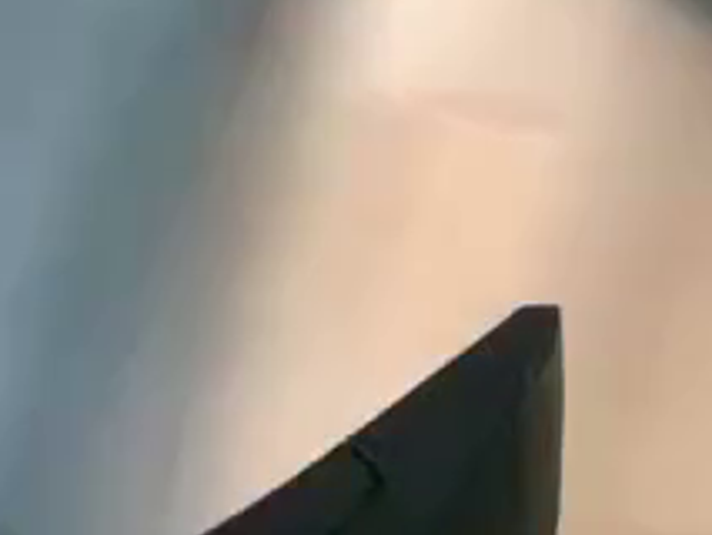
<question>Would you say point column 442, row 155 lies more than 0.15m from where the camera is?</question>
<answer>Yes</answer>
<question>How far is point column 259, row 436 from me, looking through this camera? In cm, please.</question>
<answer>~36.9cm</answer>
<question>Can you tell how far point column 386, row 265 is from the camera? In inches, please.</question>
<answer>~13.4in</answer>
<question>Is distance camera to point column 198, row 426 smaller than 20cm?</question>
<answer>No</answer>
